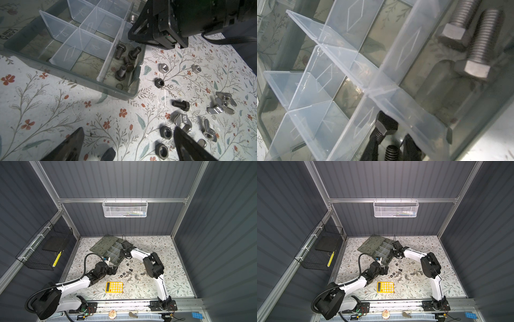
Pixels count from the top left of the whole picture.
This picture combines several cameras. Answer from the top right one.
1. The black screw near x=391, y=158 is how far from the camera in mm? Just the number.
132
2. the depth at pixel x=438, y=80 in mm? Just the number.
120
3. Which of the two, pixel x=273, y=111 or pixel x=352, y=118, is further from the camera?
pixel x=273, y=111
